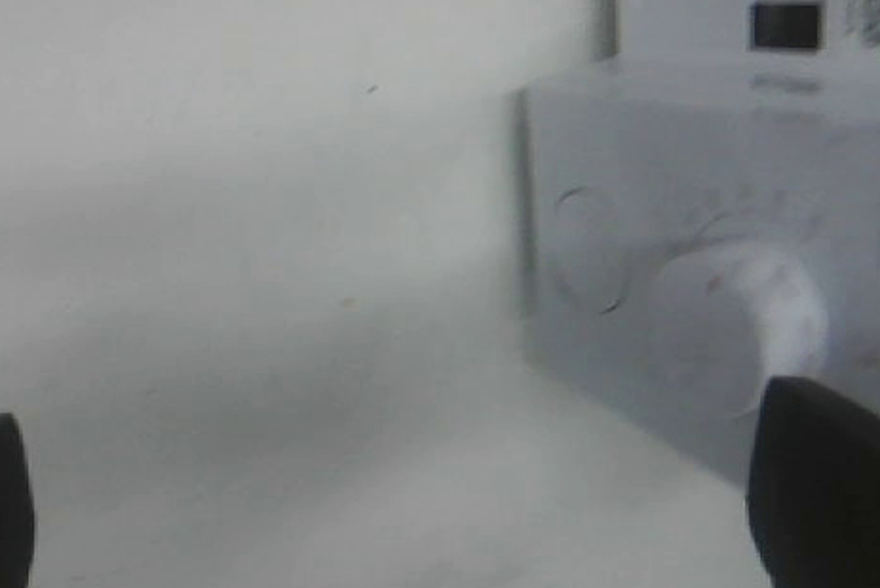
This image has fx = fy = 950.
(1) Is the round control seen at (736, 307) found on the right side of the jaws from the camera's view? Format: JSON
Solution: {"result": true}
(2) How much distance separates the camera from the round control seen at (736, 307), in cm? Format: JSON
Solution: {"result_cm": 20.6}
